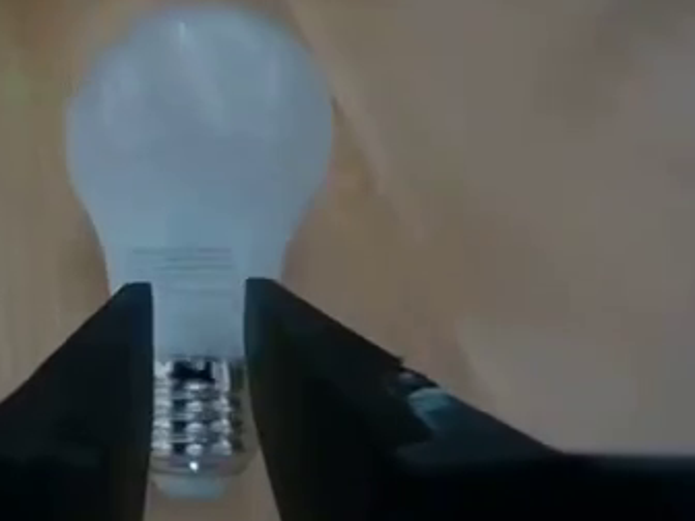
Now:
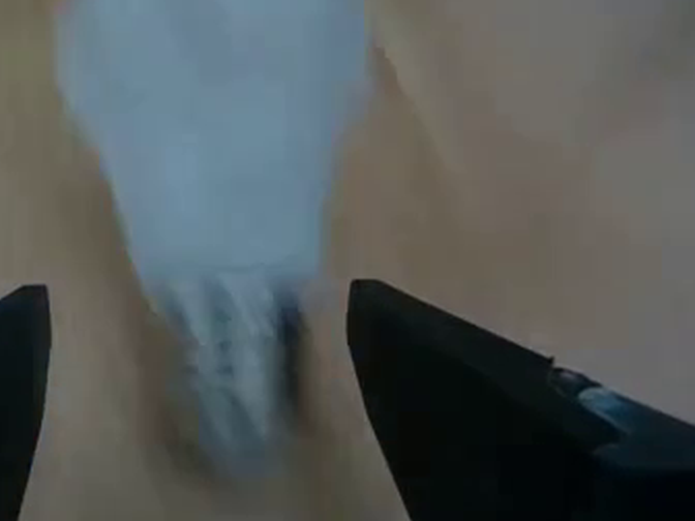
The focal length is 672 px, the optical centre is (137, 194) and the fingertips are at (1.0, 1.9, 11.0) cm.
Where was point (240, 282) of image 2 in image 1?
[209, 304]
